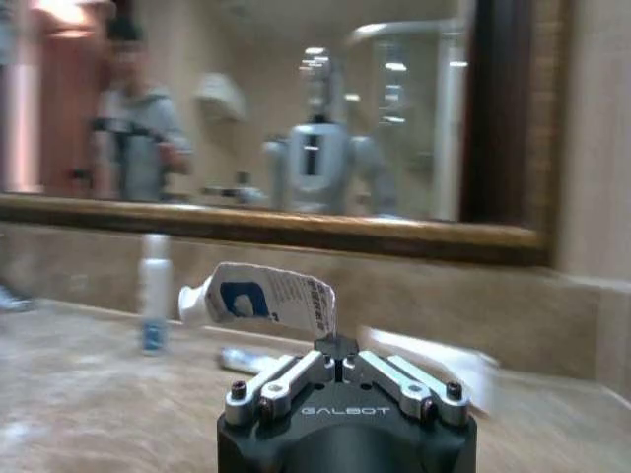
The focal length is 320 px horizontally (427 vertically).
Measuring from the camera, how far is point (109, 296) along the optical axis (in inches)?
26.92

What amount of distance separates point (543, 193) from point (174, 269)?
667 mm

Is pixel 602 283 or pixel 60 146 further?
pixel 60 146

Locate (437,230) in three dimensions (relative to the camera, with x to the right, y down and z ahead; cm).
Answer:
(19.5, -1.4, 52.8)

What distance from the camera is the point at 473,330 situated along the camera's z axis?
531 mm

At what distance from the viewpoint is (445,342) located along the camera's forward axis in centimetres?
54.0

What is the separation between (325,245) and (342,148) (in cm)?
87.7

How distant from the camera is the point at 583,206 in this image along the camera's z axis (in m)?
0.509

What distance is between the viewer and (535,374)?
515 millimetres

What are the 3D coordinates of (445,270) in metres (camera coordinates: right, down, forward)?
(0.212, 0.036, 0.540)

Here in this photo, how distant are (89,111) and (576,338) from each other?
269.2 centimetres

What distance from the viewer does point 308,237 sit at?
583 mm

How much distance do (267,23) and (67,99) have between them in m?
1.626

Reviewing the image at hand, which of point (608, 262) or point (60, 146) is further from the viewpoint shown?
point (60, 146)

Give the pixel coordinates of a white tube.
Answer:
(264, 296)

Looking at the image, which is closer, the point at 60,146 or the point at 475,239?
the point at 475,239

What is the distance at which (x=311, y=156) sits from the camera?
4.581ft

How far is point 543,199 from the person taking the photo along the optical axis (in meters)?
0.506
